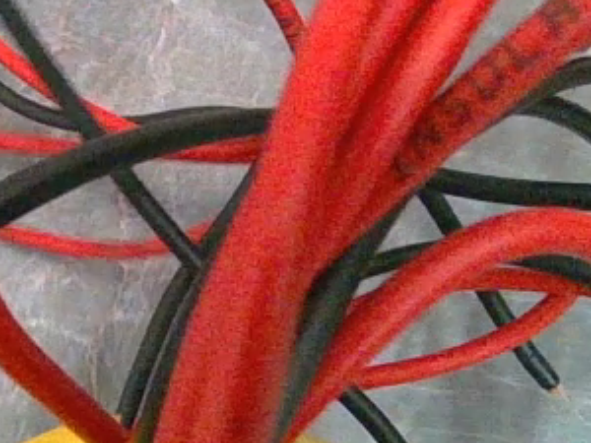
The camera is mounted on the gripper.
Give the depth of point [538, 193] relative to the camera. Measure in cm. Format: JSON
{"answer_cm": 11.2}
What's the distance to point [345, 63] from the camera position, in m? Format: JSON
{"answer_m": 0.051}
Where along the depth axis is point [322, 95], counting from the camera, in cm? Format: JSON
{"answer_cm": 5.0}
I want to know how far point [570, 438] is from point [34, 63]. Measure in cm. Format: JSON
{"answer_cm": 12.4}
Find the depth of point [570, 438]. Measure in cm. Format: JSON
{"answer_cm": 15.6}
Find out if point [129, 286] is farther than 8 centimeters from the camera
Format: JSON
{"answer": true}
